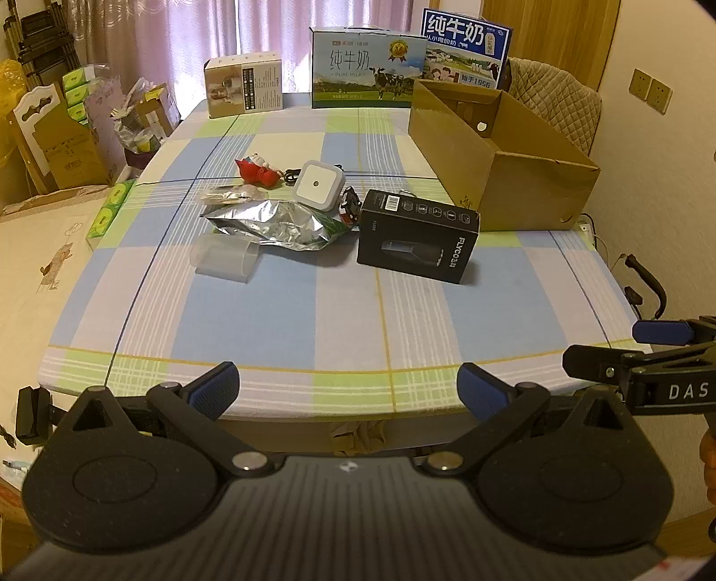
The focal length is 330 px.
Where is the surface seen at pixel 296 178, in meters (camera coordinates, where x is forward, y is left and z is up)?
(0.501, 0.083, 0.168)

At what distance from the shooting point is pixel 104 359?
282 mm

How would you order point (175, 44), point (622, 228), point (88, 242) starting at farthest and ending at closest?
point (175, 44)
point (622, 228)
point (88, 242)

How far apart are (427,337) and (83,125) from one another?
4.205 ft

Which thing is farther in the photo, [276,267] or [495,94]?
[495,94]

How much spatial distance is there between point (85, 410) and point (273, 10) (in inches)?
68.44

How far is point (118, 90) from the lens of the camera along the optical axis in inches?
38.97

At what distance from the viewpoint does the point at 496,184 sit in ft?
1.275

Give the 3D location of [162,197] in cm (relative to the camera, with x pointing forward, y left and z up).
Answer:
(47.4, 30.7, 14.4)

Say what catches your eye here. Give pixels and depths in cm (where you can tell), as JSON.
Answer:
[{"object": "white square night light", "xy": [319, 184], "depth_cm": 44.0}, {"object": "black FLYCO box", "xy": [418, 235], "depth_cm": 34.3}, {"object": "open brown cardboard box", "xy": [505, 178], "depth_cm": 38.2}, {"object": "crumpled silver foil bag", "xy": [278, 223], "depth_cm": 38.4}, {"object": "clear plastic cup", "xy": [223, 259]}, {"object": "small white box", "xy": [244, 85], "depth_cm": 63.5}]

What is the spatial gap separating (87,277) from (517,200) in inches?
23.65

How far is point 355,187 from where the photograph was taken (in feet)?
1.656

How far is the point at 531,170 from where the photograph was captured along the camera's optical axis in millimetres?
373

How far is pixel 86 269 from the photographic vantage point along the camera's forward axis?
363 millimetres

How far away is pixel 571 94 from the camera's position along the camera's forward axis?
74.2 centimetres

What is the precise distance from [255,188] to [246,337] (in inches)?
9.87

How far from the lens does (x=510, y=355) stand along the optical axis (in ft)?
1.043

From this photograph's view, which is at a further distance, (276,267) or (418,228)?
(276,267)
